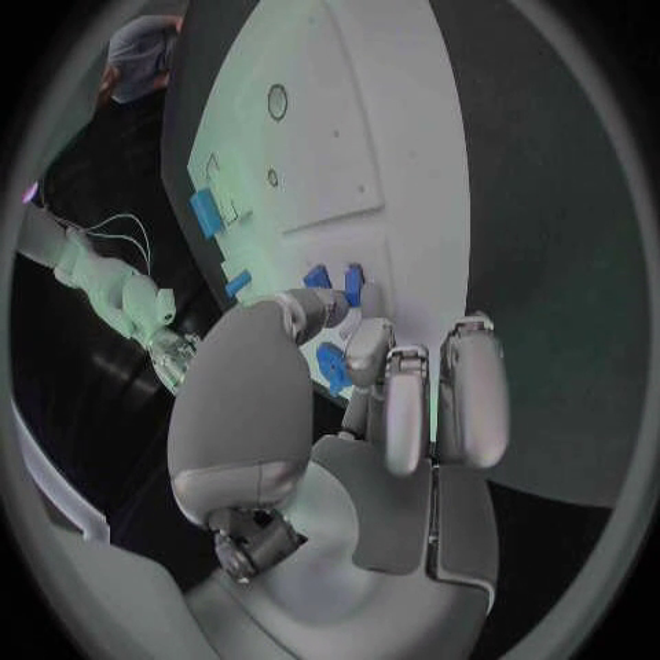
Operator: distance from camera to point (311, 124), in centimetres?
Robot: 9.4 centimetres.
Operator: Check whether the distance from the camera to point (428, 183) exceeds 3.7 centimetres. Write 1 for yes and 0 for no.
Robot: 1
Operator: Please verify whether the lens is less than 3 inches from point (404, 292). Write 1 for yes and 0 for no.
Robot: 0
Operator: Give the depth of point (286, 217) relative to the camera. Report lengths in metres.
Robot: 0.156 metres.
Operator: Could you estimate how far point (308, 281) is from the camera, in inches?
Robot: 6.2 inches.
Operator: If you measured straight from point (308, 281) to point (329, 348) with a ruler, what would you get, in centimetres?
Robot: 9.6 centimetres.
